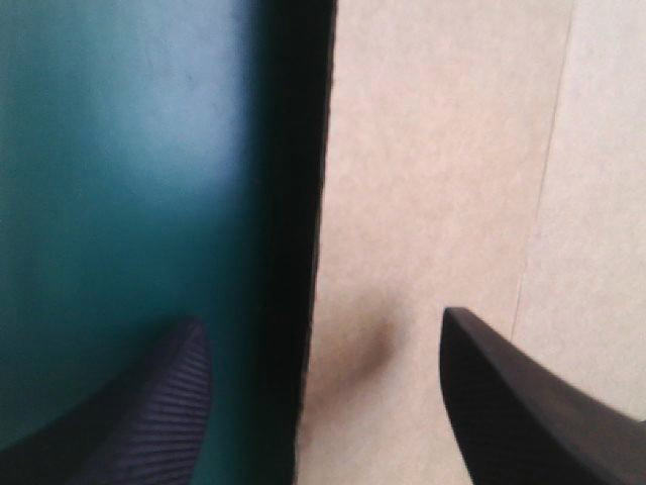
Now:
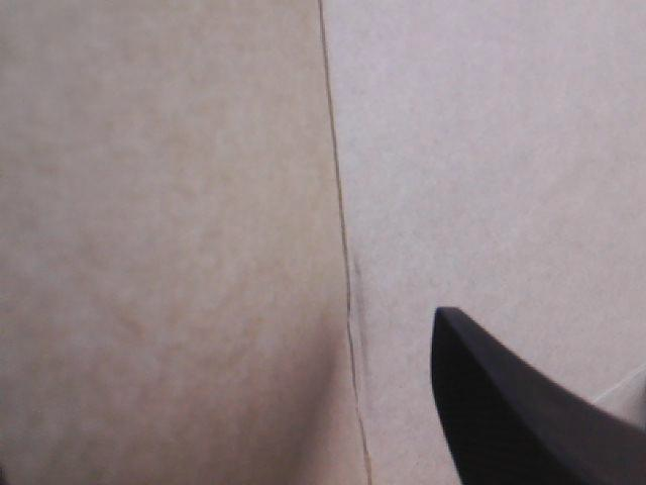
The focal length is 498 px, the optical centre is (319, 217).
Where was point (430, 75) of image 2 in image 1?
[624, 94]
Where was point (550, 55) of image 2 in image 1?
out of view
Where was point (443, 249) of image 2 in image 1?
[602, 238]
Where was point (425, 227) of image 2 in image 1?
[593, 216]
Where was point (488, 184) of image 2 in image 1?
[644, 194]
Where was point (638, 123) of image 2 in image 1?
out of view
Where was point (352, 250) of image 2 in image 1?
[541, 218]
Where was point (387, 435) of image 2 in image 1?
hidden
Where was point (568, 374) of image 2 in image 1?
out of view
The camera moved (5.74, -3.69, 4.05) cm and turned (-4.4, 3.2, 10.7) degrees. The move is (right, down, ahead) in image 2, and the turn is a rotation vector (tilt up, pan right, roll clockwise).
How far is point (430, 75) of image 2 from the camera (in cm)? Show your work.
Same point in image 1: (624, 94)
Lens distortion: small
With the camera's turn undone = (624, 94) rotated by (4.4, -3.2, -10.7) degrees = (563, 5)
Disparity in x = 563 - 430 = 133 px
Pixels from centre = 563 - 319 = 244 px
Depth = (focal length · move right - pixels from centre · move ahead) / disparity = (498 · 5.74 - 244 · 4.05) / 133 = (2858.52 - 988.2) / 133 = 1870.32 / 133 = 14.1 cm
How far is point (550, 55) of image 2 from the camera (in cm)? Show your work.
Same point in image 1: out of view, so can't triangulate
Depth ≈ 16.8 cm
